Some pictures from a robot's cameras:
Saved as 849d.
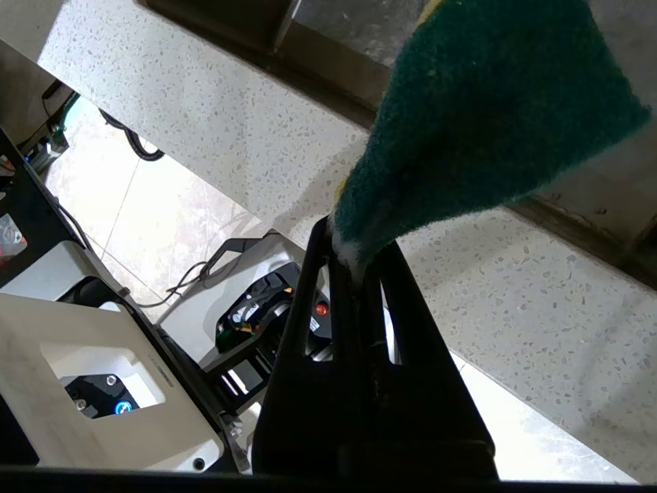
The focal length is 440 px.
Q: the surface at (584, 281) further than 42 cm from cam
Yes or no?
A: No
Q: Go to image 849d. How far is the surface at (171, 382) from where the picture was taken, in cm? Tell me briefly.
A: Roughly 42.7 cm.
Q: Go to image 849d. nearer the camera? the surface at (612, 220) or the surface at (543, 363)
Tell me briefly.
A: The surface at (543, 363), I think.
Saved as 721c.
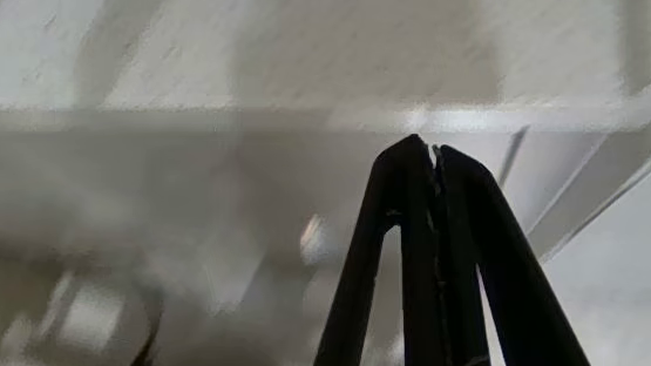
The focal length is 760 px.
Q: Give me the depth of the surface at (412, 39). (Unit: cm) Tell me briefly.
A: Depth: 39.5 cm.
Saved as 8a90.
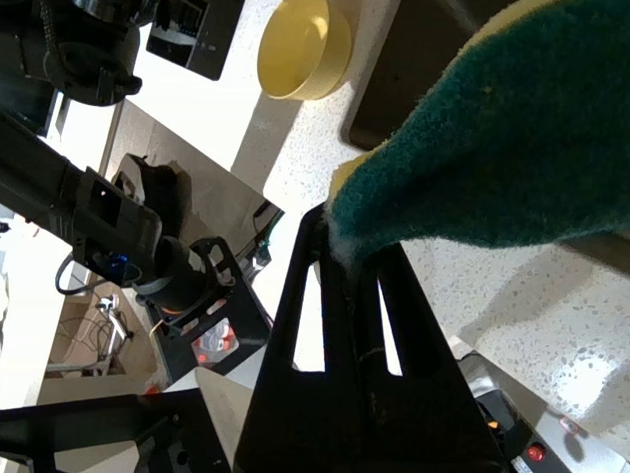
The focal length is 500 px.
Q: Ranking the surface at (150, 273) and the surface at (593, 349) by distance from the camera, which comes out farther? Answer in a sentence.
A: The surface at (150, 273) is deeper.
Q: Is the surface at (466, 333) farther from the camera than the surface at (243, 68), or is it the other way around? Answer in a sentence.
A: I think the surface at (243, 68).
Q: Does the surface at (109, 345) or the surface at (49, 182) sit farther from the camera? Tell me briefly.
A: Probably the surface at (109, 345).
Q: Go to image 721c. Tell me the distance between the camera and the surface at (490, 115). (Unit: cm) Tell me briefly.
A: Looks like 38.2 cm.
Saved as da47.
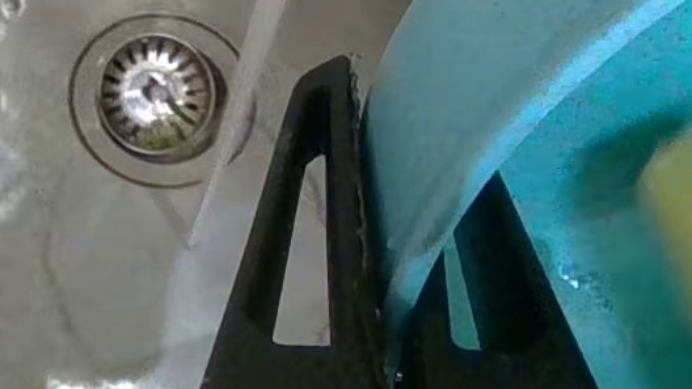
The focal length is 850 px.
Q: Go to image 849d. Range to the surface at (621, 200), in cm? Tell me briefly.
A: About 44.3 cm.
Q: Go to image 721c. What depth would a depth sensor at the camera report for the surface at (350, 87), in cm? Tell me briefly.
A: Maybe 39.1 cm.
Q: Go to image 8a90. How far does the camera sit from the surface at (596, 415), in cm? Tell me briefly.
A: Roughly 32.7 cm.
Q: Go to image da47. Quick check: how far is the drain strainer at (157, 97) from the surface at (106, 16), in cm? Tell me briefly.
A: Just about 6.2 cm.
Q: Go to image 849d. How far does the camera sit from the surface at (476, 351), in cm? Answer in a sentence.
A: It's roughly 30.2 cm from the lens.
